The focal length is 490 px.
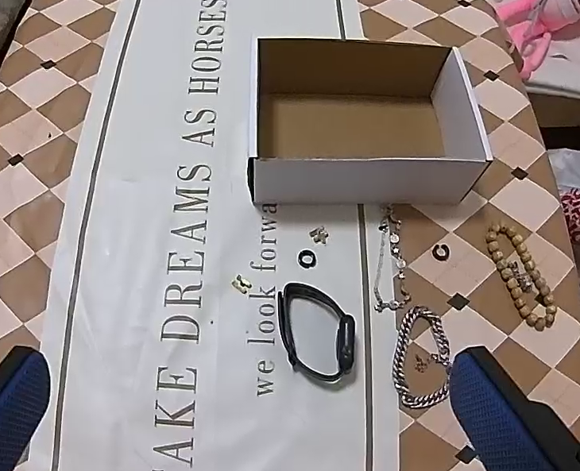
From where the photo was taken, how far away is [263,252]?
0.378 meters

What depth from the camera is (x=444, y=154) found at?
0.423 meters

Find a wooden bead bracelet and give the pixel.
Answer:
(522,276)

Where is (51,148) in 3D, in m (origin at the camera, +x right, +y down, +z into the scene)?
(-0.217, -0.079, 0.403)

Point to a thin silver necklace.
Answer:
(391, 256)

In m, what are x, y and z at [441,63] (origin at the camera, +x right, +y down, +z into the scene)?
(0.139, -0.153, 0.407)

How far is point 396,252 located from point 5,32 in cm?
55.7

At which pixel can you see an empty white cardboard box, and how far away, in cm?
(367, 121), 43.2 cm

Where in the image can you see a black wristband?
(317, 333)

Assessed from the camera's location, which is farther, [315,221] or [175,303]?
[315,221]

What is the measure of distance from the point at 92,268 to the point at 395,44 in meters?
0.312

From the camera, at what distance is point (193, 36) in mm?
467

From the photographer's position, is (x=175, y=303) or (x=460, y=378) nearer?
(x=460, y=378)

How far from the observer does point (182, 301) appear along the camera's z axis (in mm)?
358

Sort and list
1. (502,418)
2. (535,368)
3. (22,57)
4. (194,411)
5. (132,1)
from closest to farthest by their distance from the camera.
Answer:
(502,418)
(194,411)
(535,368)
(22,57)
(132,1)

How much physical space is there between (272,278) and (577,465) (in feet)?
1.015

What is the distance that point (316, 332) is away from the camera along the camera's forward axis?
35.6cm

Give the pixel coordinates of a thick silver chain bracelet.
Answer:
(423,368)

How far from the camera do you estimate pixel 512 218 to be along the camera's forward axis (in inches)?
15.94

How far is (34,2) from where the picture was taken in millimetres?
484

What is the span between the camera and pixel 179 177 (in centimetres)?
39.9
